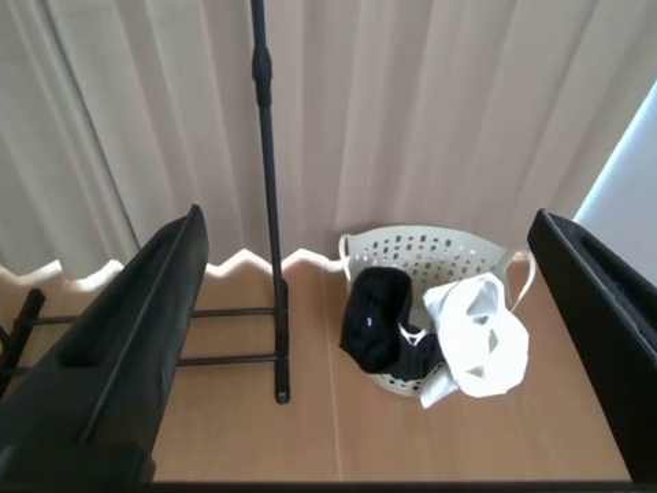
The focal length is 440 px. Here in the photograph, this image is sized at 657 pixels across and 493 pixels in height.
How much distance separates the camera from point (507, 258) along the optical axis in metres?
1.132

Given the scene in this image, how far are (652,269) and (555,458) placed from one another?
0.571 meters

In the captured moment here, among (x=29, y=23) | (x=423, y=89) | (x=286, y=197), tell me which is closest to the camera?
(x=29, y=23)

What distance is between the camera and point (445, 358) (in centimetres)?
92.8

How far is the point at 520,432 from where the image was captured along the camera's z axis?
3.804ft

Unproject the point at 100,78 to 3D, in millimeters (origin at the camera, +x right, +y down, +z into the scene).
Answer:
(-515, -379, 1006)

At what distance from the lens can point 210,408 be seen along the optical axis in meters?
1.176

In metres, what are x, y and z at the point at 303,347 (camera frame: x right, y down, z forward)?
(-0.075, 0.299, 1.321)

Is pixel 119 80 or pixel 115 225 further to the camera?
pixel 115 225

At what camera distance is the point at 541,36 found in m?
1.028

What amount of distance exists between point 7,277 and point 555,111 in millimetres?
1748

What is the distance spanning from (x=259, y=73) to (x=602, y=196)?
45.59 inches

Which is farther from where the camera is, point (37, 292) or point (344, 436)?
point (37, 292)

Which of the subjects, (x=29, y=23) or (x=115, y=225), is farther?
(x=115, y=225)

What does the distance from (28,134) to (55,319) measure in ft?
1.833

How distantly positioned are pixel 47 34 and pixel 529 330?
148.3 cm

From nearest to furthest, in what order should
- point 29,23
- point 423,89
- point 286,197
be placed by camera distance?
point 29,23, point 423,89, point 286,197

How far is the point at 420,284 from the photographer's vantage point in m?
1.377

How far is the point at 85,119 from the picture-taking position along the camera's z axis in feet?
3.437

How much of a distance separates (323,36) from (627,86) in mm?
805

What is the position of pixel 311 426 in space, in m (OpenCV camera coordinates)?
(-0.044, 0.469, 1.154)

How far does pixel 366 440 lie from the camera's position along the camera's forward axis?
1.135m

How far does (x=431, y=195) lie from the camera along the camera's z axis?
1.384 m
